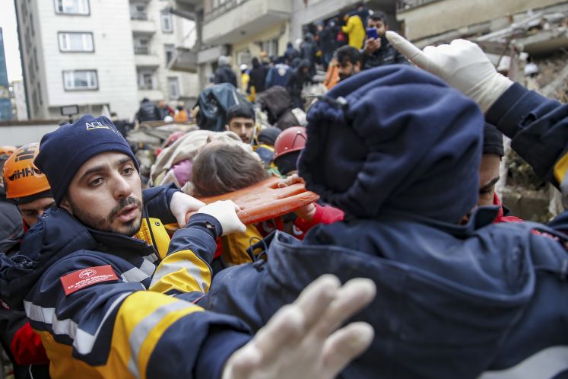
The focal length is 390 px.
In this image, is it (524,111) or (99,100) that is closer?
(524,111)

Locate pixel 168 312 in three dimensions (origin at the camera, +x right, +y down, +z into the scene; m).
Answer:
(-0.30, 0.32, 1.00)

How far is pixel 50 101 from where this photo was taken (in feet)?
91.3

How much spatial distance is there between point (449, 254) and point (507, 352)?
24cm

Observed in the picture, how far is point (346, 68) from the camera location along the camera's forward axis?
620 centimetres

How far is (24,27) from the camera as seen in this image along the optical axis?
35.8m

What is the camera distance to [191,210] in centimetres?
206

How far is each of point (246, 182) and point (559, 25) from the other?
1052cm

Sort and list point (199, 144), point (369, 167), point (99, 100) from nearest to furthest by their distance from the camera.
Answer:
point (369, 167)
point (199, 144)
point (99, 100)

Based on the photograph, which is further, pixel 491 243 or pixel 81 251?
pixel 81 251

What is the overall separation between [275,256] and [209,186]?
1.39 m

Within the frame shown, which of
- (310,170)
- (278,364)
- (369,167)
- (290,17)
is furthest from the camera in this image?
(290,17)

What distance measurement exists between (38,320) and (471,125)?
5.06 feet

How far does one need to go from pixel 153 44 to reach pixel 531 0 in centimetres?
3058

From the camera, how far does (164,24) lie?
3540cm

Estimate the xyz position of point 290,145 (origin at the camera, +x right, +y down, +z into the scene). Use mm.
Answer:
(41, -316, 2823)

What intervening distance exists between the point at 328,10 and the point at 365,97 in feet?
63.4

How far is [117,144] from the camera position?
5.68ft

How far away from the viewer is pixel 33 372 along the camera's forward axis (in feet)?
8.10

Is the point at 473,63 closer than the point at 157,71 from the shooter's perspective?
Yes

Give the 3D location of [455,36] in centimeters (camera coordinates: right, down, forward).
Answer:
(508, -455, 1183)

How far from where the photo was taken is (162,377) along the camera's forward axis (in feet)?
3.01

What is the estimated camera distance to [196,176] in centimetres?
241
